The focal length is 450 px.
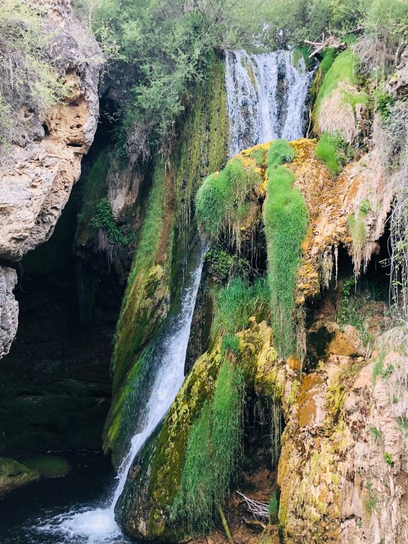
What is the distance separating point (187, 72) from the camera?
11237 millimetres

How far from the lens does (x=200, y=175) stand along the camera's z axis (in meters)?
10.6

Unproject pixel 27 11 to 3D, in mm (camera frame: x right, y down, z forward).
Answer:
(-3036, -4468, 7843)

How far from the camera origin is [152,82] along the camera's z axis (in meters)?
11.1

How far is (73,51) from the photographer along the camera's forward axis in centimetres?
881

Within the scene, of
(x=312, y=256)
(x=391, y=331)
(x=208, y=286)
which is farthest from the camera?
(x=208, y=286)

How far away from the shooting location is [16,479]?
10.5 m

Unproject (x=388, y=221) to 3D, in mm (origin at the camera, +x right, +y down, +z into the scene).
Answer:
(2366, -645, 5901)

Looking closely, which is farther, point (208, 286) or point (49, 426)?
point (49, 426)

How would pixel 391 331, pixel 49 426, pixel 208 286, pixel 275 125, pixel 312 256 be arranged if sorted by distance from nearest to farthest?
pixel 391 331
pixel 312 256
pixel 208 286
pixel 275 125
pixel 49 426

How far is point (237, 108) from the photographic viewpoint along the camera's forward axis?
1053 centimetres

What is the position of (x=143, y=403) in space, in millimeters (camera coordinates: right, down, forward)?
(-1197, 2620, 8936)

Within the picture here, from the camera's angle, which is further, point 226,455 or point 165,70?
point 165,70

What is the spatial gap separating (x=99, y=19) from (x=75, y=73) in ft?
12.6

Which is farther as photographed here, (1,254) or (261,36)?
(261,36)

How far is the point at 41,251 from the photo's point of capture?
12072 mm

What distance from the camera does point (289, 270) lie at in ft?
21.2

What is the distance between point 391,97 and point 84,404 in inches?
422

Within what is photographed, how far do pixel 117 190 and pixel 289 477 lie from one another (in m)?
8.73

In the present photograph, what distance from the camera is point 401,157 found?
233 inches

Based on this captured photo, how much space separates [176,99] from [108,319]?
20.1ft

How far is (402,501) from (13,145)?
24.8 ft

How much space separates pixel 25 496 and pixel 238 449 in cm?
571
